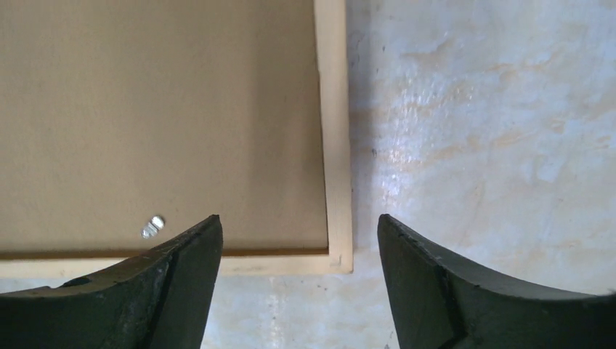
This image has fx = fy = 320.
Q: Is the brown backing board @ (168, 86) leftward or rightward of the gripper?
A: left
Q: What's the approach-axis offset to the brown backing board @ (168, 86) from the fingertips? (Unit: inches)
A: 3.1 in
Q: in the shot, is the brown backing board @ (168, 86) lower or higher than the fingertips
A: higher
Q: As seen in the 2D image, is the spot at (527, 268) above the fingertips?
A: no
